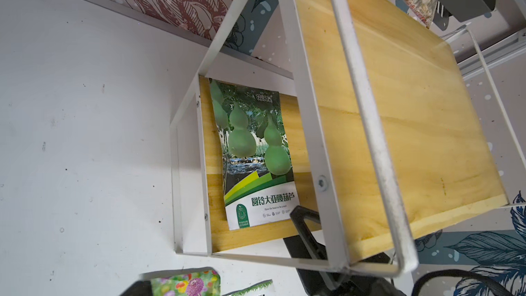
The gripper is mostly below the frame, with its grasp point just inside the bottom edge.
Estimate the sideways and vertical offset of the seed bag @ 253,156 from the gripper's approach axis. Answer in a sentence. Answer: Move 0.4 inches to the left and 1.8 inches down.
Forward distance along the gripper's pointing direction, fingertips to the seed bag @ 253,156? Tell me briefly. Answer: Looks like 8.1 inches.
